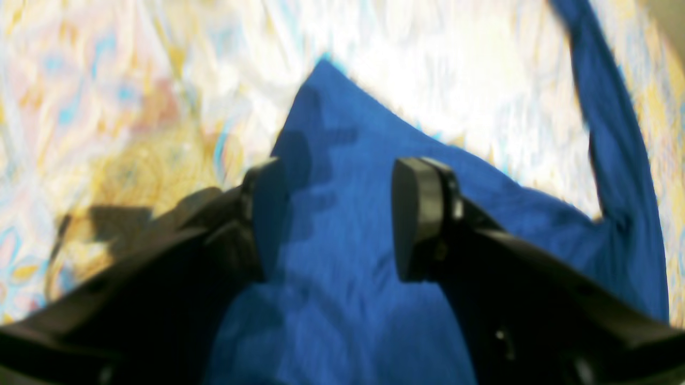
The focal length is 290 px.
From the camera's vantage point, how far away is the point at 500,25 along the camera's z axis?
1.038 ft

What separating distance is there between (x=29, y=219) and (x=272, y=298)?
0.149 meters

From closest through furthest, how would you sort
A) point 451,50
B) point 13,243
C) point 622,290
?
point 13,243 < point 451,50 < point 622,290

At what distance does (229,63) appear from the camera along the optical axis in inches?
8.22

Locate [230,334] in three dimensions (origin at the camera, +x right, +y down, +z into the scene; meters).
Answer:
(-0.080, 0.095, 0.198)

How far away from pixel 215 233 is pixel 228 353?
16.2 centimetres

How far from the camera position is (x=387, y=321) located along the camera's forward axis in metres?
0.241

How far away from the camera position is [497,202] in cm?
29.9

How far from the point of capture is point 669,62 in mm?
470

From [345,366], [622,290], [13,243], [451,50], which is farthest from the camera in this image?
[622,290]

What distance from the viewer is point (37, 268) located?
163mm

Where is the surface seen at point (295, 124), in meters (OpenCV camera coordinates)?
(-0.041, -0.055, 0.224)

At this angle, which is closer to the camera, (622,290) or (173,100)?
(173,100)

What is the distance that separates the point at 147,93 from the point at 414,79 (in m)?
0.212

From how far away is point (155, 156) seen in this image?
0.187m

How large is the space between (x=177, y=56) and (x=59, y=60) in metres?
0.067

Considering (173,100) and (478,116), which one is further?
(478,116)

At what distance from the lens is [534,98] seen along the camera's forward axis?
33.1 centimetres

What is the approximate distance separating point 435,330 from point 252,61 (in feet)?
0.877

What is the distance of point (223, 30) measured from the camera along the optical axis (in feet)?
0.693

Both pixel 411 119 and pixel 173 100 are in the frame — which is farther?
pixel 411 119

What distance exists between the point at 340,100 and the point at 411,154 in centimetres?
7.8

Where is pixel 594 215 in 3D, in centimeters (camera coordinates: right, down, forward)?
(31.1, 2.5, 36.3)
